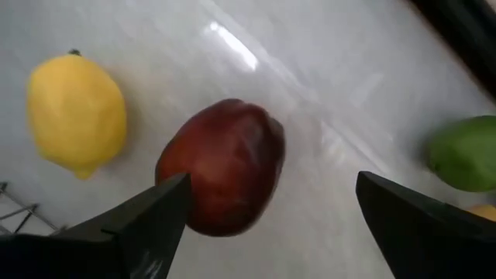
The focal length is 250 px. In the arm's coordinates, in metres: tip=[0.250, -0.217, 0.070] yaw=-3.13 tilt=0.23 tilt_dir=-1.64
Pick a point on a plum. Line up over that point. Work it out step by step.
Plum: at (222, 164)
Where the gripper would land: (272, 175)
Offset right in the image: about -0.023 m
Offset up in the image: about 0.007 m
Image right, in the arm's axes = (cos(yaw), sin(yaw)) = (cos(-3.13), sin(-3.13)) = (-1.000, -0.012)
Image up, in the arm's axes = (-sin(yaw), cos(yaw)) = (0.012, -1.000)
Move = offset right * image right + offset up * image up = -0.023 * (-1.000, -0.012) + 0.007 * (0.012, -1.000) = (0.023, -0.007) m
Target = tip + move = (0.250, -0.217) + (0.023, -0.007) = (0.273, -0.224) m
Distance to move = sqrt(0.023^2 + (-0.007)^2) = 0.024 m
Already lined up (within 0.02 m)? 0.024 >= 0.02, so no
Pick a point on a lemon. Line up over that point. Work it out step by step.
Lemon: at (76, 112)
Where the gripper would land: (272, 175)
Offset right in the image: about -0.100 m
Offset up in the image: about 0.030 m
Image right, in the arm's axes = (cos(yaw), sin(yaw)) = (cos(-3.13), sin(-3.13)) = (-1.000, -0.012)
Image up, in the arm's axes = (-sin(yaw), cos(yaw)) = (0.012, -1.000)
Move = offset right * image right + offset up * image up = -0.100 * (-1.000, -0.012) + 0.030 * (0.012, -1.000) = (0.100, -0.029) m
Target = tip + move = (0.250, -0.217) + (0.100, -0.029) = (0.350, -0.246) m
Distance to move = sqrt(0.100^2 + (-0.029)^2) = 0.104 m
Already lined up (within 0.02 m)? 0.104 >= 0.02, so no
